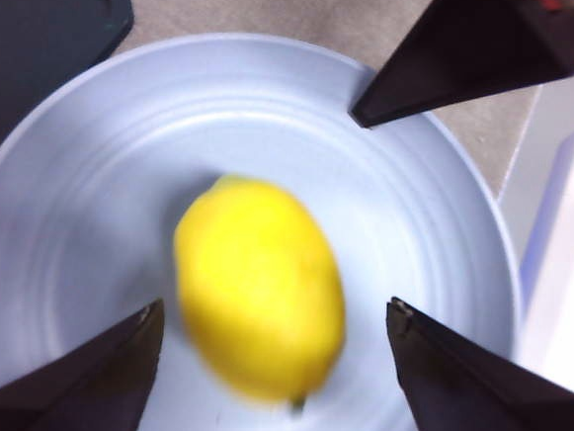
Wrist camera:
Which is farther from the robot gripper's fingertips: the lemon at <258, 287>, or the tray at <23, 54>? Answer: tray
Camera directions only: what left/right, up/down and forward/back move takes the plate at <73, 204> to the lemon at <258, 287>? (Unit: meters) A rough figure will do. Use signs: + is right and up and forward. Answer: [0.09, -0.03, -0.04]
